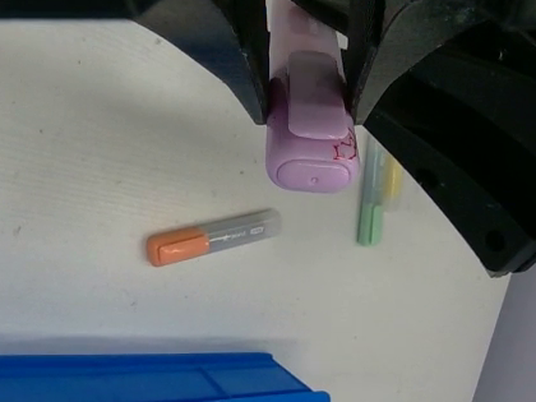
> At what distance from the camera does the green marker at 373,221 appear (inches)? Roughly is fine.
20
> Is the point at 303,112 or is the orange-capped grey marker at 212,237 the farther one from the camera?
orange-capped grey marker at 212,237
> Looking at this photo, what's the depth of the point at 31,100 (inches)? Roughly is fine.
13
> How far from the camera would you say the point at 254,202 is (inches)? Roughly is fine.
17
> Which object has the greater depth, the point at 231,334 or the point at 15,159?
point at 231,334
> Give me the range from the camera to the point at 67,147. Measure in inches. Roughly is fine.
14
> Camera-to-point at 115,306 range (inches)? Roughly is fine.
15
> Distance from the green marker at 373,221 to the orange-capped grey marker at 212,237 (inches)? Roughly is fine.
7
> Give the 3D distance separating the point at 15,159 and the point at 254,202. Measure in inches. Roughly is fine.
7
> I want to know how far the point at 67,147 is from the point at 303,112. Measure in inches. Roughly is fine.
10
